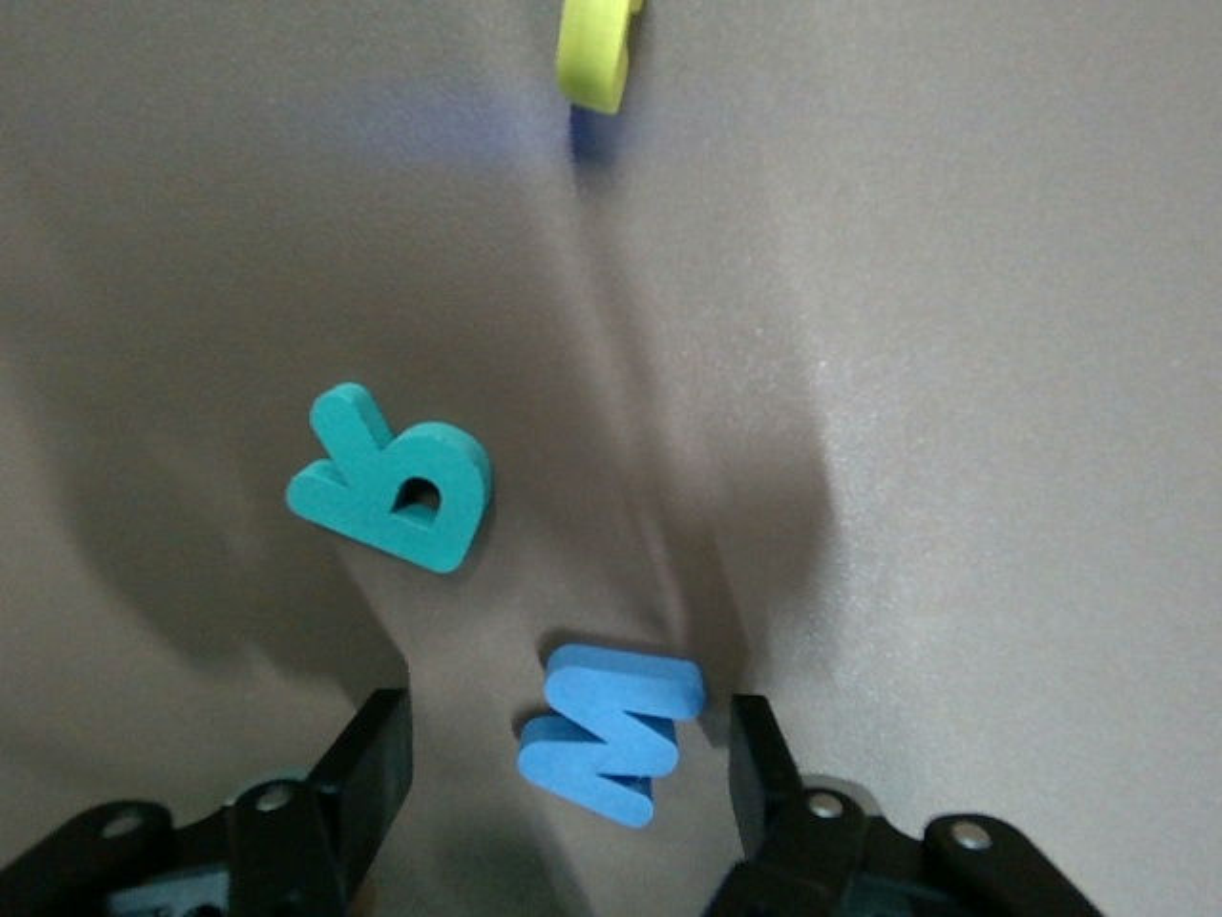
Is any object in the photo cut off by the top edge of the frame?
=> Yes, one is.
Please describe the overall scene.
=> The photo shows a plain greyish-brown surface with a teal letter-shaped piece, a blue letter-shaped piece and a partly visible yellow piece resting on it. The black jaws of a gripper enter from the bottom corners, and soft shadows fall across the surface.
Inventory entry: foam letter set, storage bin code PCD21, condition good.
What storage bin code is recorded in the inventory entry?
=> PCD21
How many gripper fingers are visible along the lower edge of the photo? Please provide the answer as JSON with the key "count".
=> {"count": 2}
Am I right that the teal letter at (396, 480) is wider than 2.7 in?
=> no
